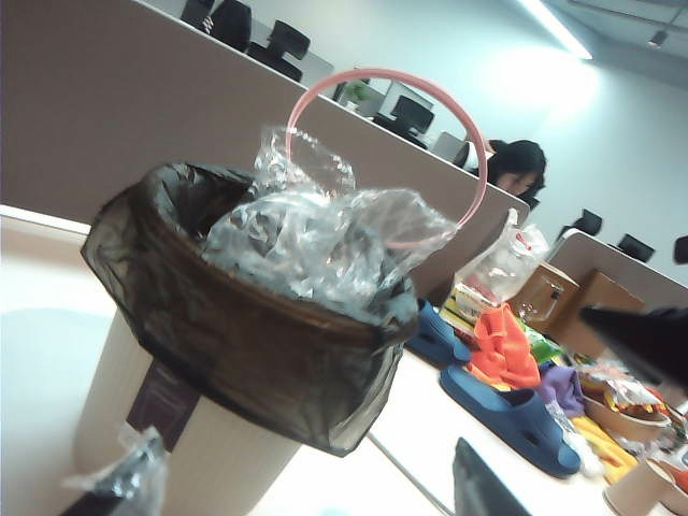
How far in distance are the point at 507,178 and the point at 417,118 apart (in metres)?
1.632

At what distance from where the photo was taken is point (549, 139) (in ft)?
18.148

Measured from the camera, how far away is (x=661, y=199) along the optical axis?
173.57 inches

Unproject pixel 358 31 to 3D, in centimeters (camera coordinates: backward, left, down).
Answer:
(-537.8, -5.8, -250.0)

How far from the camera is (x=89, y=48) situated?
24.23 inches

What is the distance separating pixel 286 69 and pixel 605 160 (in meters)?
3.366

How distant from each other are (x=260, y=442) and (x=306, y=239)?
0.508ft

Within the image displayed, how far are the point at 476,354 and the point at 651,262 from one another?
4016mm

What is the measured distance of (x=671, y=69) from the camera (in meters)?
4.719

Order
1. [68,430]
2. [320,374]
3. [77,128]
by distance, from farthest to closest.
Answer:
[77,128] > [68,430] > [320,374]

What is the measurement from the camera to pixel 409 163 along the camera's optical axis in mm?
924

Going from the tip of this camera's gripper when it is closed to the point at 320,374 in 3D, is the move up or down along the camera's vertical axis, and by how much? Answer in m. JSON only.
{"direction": "down", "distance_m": 0.039}

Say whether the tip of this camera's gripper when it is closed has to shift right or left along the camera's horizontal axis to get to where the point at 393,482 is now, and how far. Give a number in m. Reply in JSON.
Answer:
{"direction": "right", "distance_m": 0.061}

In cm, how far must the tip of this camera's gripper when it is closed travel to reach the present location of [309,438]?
26.5

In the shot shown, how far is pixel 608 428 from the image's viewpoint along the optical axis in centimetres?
101.3

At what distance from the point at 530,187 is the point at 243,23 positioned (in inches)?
74.66

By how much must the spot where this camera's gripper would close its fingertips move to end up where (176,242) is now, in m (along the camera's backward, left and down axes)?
(-0.211, 0.101, -0.049)

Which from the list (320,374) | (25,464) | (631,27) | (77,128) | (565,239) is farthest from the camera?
(631,27)

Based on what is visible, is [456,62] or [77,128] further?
[456,62]

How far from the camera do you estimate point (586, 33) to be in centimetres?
540.9

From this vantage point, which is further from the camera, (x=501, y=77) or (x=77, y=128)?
(x=501, y=77)

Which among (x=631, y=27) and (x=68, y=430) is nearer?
(x=68, y=430)

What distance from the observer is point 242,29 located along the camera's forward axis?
112.16 inches

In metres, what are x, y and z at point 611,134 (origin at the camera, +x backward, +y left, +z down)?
(-4.952, -2.602, -1.257)

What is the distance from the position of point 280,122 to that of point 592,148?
16.772ft

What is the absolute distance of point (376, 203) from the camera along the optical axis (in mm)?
381

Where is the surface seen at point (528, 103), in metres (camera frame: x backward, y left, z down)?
(-5.742, -2.051, -1.824)
